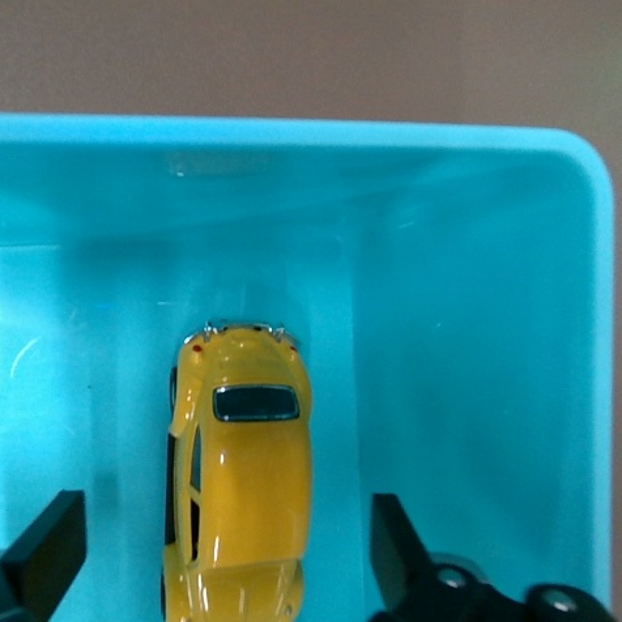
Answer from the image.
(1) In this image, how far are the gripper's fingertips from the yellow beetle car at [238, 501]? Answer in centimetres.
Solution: 2.6
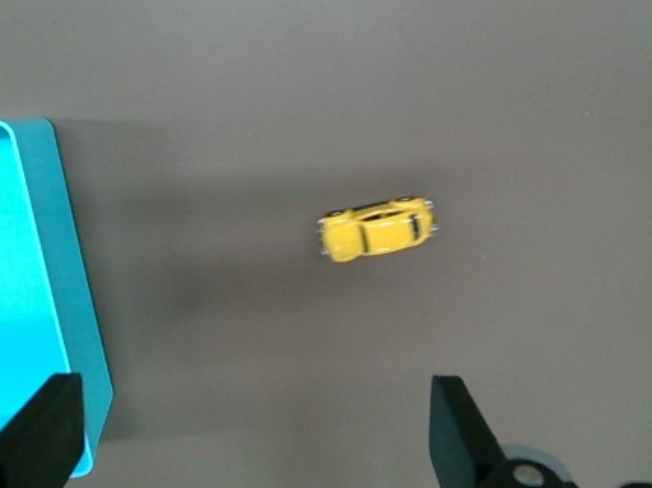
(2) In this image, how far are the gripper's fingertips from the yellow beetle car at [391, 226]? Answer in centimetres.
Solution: 35.8
